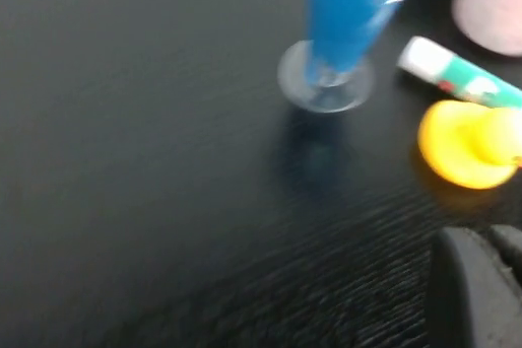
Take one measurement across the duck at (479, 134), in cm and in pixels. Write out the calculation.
True size: about 4.4 cm
Edges: (471, 187), (484, 105)
Size in pixels = sqrt((484 - 471)^2 + (187 - 105)^2) = 83 px
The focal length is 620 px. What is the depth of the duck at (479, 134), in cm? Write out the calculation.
Depth = focal length * true size / size in pixels = 620 * 4.4 / 83 = 32.9 cm
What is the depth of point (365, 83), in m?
0.36
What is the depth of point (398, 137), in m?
0.34
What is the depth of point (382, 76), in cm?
36.0
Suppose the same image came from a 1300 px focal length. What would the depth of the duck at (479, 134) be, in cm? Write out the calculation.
Depth = focal length * true size / size in pixels = 1300 * 4.4 / 83 = 68.9 cm
